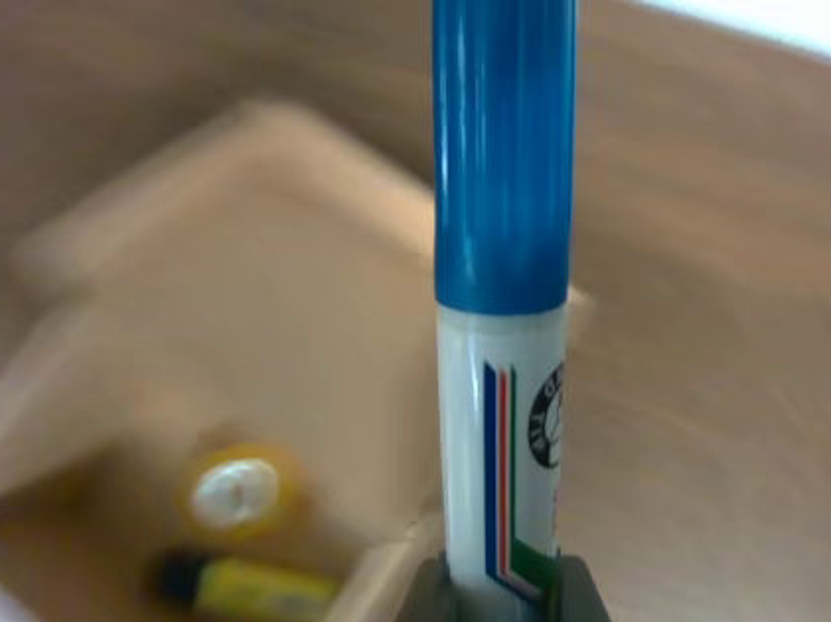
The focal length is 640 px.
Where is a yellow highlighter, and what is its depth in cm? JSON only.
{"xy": [218, 583], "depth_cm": 36.5}
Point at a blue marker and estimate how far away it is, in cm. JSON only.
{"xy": [502, 38], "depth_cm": 6.0}
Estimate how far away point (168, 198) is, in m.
0.332
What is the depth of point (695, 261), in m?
0.368
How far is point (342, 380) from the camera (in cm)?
38.0
